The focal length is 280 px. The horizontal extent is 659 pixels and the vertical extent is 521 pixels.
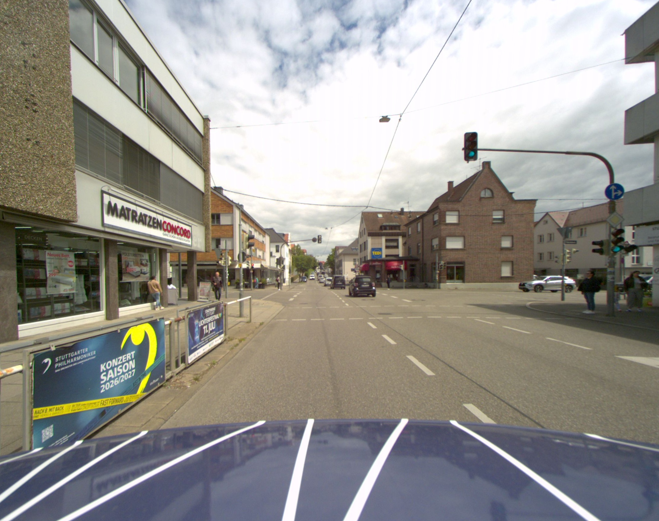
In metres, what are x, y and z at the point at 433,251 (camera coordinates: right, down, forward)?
(12.67, -1.01, 35.37)

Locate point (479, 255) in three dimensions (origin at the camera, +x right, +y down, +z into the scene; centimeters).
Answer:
(1699, -41, 3304)

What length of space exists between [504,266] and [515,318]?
2552 centimetres

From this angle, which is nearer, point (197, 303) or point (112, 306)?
point (112, 306)

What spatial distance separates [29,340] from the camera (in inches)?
246

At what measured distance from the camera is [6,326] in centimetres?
560

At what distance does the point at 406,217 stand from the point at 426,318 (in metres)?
52.2

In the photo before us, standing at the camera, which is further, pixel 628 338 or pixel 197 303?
pixel 197 303

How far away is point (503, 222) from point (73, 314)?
3789 cm

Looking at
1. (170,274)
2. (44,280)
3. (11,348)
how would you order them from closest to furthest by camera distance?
(11,348), (44,280), (170,274)

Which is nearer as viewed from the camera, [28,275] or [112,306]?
[28,275]

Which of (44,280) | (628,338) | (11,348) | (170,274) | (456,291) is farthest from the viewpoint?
(170,274)

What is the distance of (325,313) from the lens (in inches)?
497

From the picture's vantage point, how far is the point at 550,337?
763cm

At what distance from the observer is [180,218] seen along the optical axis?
13114mm

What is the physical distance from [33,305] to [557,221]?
171 ft

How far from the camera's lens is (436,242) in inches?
1364

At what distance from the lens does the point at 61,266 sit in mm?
7386

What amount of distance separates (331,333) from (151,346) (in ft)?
17.7

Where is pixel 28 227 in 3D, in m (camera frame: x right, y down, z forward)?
(-7.01, -0.78, 6.07)

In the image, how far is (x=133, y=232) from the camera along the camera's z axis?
31.7 ft

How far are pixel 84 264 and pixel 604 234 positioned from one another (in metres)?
47.5

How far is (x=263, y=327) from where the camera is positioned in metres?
8.89
